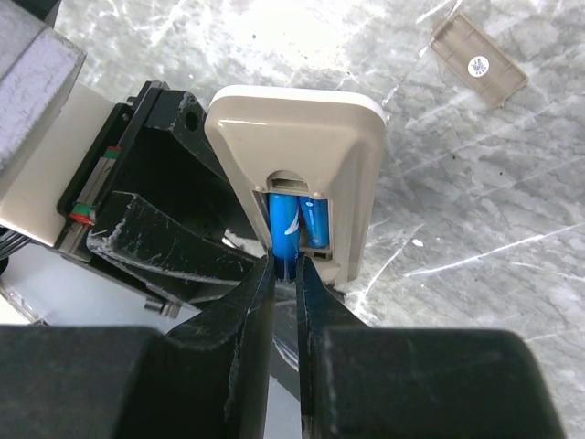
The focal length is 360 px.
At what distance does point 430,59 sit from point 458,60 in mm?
16

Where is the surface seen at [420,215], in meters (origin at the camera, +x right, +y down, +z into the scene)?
(0.090, -0.002, 0.265)

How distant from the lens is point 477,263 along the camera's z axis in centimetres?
26.0

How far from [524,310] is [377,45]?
0.699ft

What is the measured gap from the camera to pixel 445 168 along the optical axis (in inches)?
9.59

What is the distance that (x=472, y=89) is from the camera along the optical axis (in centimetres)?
21.8

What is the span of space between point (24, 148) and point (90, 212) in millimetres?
36

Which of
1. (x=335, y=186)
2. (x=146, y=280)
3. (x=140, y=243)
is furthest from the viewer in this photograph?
(x=146, y=280)

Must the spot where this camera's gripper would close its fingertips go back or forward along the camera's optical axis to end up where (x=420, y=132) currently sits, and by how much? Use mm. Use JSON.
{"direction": "forward", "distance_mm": 92}

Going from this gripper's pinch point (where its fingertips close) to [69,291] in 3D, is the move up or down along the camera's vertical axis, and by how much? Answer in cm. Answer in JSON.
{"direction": "down", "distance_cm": 10.3}

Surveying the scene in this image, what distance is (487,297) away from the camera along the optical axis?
0.266 metres

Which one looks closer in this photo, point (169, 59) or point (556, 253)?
point (556, 253)

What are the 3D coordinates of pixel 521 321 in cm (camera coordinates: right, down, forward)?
(16.3, 7.6, 26.2)

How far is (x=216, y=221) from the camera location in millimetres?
196

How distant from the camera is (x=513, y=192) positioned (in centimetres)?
23.0

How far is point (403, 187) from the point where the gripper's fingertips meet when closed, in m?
0.145

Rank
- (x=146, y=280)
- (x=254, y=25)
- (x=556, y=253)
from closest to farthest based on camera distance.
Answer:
(x=146, y=280) → (x=556, y=253) → (x=254, y=25)

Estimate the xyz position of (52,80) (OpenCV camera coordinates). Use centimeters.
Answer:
(-5.7, -3.1, 8.2)

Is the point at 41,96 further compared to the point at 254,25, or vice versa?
the point at 254,25

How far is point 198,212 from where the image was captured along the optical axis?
0.179 metres

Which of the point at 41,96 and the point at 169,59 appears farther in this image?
the point at 169,59

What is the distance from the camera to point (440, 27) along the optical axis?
21.3 cm

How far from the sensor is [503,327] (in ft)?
0.885

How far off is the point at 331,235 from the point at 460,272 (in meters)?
0.178

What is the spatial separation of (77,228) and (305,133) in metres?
0.090

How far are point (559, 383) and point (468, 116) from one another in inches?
8.38

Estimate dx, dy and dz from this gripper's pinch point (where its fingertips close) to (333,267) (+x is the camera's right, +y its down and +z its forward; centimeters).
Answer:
(2.1, 0.4, 1.3)
